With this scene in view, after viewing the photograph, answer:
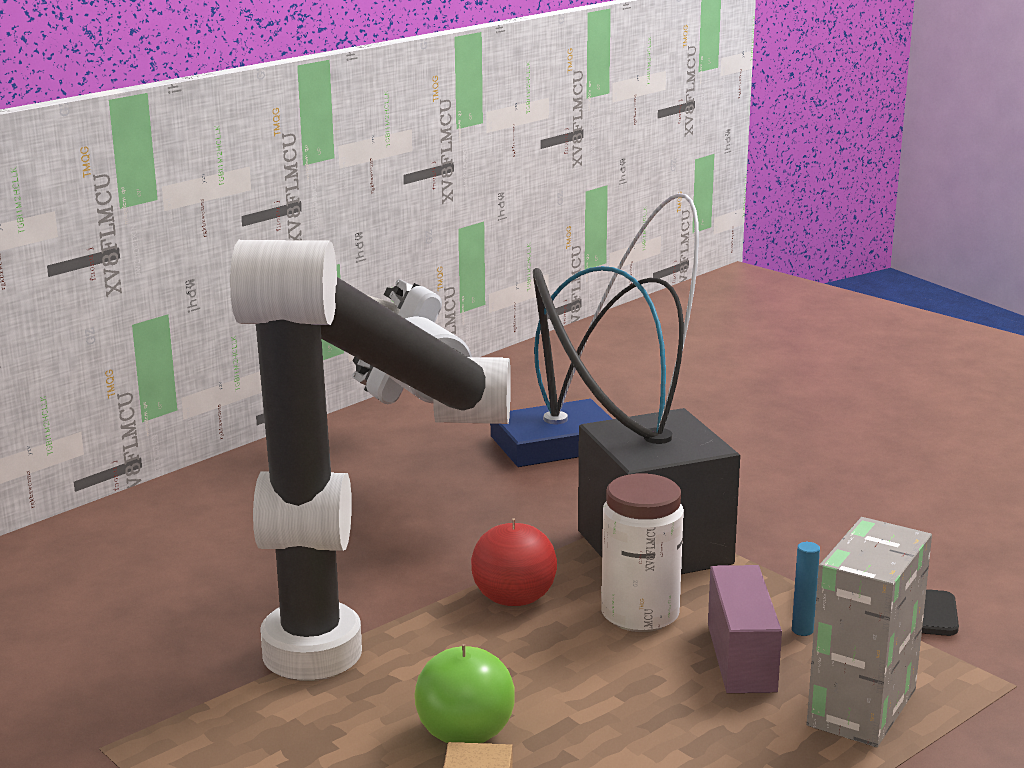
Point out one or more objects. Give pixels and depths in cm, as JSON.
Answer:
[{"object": "jar", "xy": [642, 552], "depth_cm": 138.0}, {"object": "cylinder", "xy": [805, 588], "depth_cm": 139.1}]

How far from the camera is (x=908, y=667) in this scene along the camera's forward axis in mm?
1291

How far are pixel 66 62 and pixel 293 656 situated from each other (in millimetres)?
2440

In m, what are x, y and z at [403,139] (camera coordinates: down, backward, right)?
(-0.286, -1.851, -0.127)

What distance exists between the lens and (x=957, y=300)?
477.6cm

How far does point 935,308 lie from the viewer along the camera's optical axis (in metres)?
4.711

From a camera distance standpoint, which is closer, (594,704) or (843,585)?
(843,585)

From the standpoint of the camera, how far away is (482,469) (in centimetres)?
173.5

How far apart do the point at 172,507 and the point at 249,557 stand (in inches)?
5.76

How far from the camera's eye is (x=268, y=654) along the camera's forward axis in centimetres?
135.1

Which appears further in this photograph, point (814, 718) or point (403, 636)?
point (403, 636)

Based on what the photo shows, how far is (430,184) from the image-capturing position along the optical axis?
6.241 ft

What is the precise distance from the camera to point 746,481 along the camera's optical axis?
1703 mm

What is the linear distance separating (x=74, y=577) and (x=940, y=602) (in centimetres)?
81.4

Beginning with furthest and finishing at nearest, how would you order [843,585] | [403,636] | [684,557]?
[684,557] > [403,636] > [843,585]

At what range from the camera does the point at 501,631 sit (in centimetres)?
142.0

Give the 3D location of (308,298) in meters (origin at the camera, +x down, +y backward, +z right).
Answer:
(-0.065, -1.205, -0.155)

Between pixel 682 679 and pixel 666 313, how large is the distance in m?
0.921
